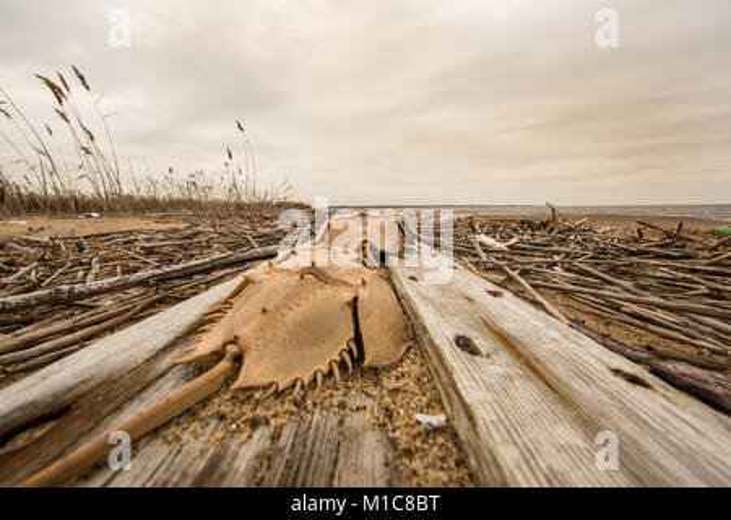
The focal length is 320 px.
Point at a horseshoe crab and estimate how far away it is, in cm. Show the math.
Location: (273, 340)
Endpoints: (23, 483), (387, 281)
Size in the image = √((387 - 23)² + (483 - 281)²) = 416 px
Physical size ≈ 32.0 cm
Distance = focal length × physical size / size in the image = 320 × 32.0 / 416 = 24.6 cm
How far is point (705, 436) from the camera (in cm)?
17.2
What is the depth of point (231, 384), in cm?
22.0
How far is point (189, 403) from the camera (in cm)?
19.3
